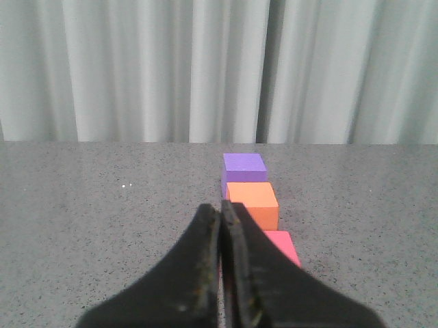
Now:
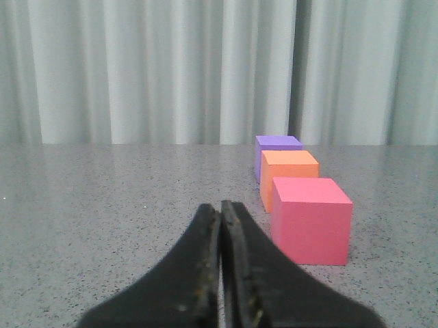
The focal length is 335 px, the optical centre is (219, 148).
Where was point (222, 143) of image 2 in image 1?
[191, 141]
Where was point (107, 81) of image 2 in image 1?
[70, 78]
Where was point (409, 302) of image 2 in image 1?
out of view
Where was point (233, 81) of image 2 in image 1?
[203, 82]
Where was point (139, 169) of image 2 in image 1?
[107, 183]
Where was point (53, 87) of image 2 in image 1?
[12, 84]
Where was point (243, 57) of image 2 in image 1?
[213, 58]
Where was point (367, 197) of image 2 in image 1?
[322, 223]
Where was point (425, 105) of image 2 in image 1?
[387, 107]
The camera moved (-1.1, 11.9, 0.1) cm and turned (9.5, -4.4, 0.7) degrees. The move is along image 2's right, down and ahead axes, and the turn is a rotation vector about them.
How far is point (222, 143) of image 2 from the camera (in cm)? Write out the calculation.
Same point in image 1: (191, 141)
Lens distortion: small
Corrected for the turn = (191, 141) rotated by (-9.5, 4.4, -0.7) degrees = (217, 197)
Disparity in y = 197 - 143 = 54 px
Pixels from centre = 197 - 148 = 49 px
Depth = (focal length * move down - pixels from centre * move ahead) / disparity = (335 * 11.9 - 49 * 0.1) / 54 = (3986.5 - 4.9) / 54 = 3981.6 / 54 = 73.7 cm
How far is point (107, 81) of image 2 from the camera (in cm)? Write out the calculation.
Same point in image 1: (70, 78)
Lens distortion: small
Corrected for the turn = (70, 78) rotated by (-9.5, 4.4, -0.7) degrees = (102, 137)
Disparity in y = 137 - 81 = 56 px
Pixels from centre = 137 - 148 = -11 px
Depth = (focal length * move down - pixels from centre * move ahead) / disparity = (335 * 11.9 - (-11) * 0.1) / 56 = (3986.5 - (-1.1)) / 56 = 3987.6 / 56 = 71.2 cm
